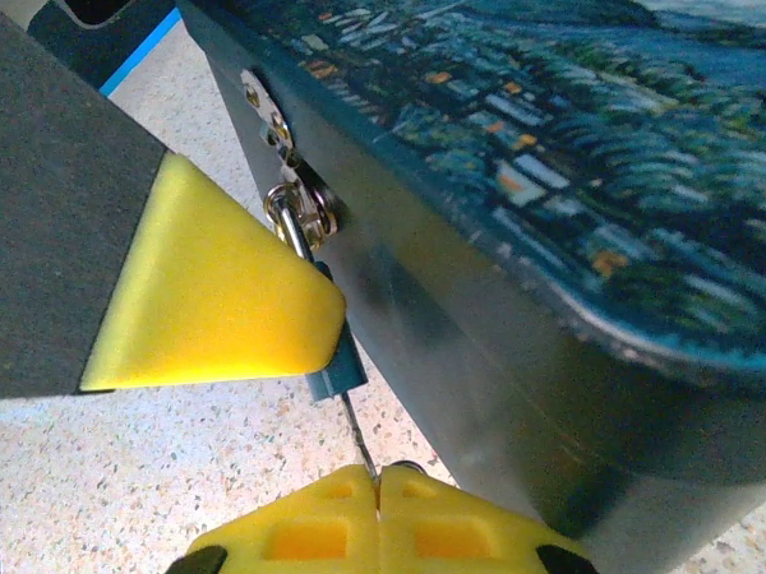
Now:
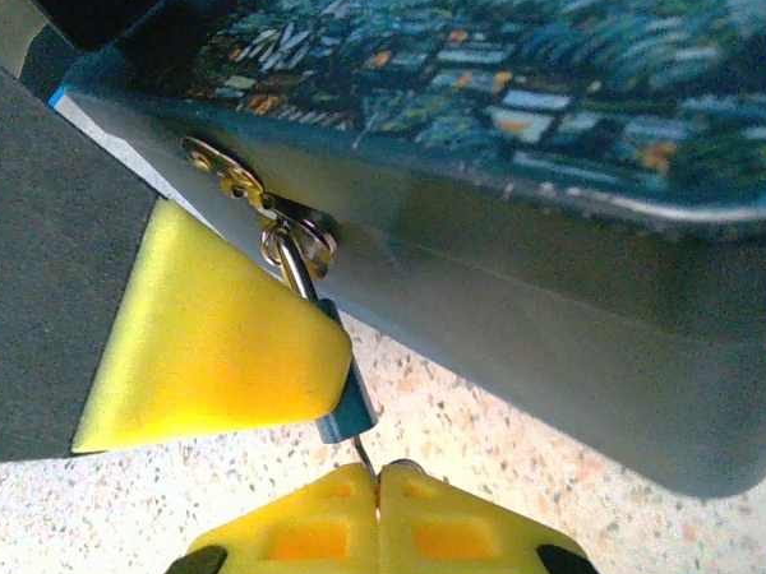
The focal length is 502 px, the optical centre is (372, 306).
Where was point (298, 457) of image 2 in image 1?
hidden
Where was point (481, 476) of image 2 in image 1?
hidden
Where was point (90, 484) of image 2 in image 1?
[124, 505]
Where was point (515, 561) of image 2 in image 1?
on the gripper
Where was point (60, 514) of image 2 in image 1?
[91, 534]
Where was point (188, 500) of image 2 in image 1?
hidden
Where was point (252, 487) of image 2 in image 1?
hidden
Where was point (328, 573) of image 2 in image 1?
on the gripper
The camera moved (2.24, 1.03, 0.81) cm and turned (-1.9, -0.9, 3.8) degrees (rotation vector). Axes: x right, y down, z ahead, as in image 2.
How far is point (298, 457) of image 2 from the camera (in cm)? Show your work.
Match in image 1: hidden, so can't triangulate
Estimated depth ≈ 16.2 cm
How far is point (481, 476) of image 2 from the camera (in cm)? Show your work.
Match in image 1: hidden, so can't triangulate
Estimated depth ≈ 12.8 cm
